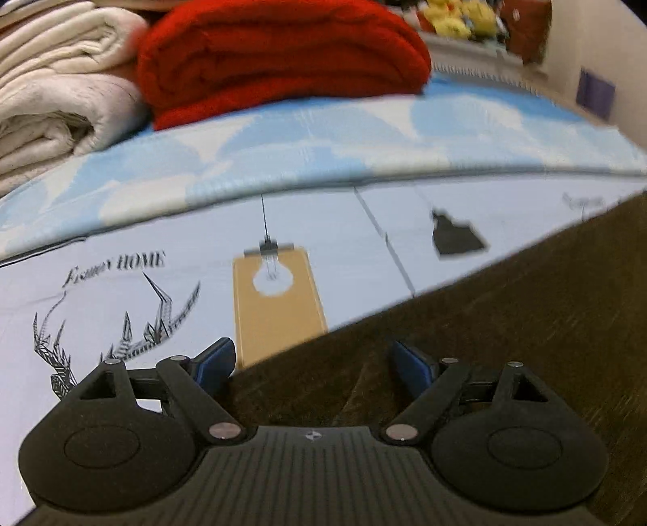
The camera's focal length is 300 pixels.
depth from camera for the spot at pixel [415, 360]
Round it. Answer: 0.11 m
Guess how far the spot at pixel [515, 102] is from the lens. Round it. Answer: 0.64 m
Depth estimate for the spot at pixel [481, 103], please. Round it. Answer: 0.51 m
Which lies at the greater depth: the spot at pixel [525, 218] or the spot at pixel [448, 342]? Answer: the spot at pixel [525, 218]
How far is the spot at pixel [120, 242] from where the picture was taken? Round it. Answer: 0.26 m
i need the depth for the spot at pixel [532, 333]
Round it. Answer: 0.17 m
